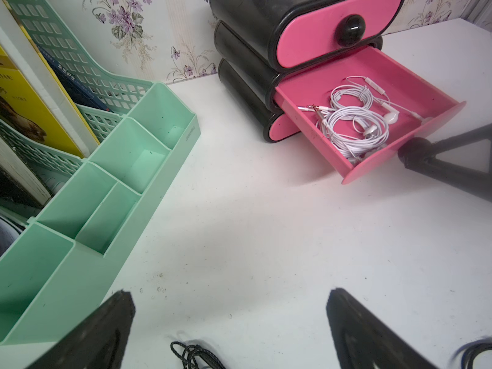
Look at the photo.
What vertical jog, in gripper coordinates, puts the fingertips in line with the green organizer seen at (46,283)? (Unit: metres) down: 0.067
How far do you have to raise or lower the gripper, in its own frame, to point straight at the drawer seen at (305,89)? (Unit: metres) up: 0.066
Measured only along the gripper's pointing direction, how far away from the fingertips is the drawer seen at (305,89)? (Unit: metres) 0.258
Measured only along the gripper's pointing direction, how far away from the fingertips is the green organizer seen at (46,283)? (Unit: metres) 0.061
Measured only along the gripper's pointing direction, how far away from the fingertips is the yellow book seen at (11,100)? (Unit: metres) 0.237
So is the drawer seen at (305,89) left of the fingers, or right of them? right
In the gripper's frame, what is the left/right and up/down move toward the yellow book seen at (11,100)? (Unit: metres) left: 0.298, then up: 0.054
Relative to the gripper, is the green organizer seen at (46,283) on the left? yep
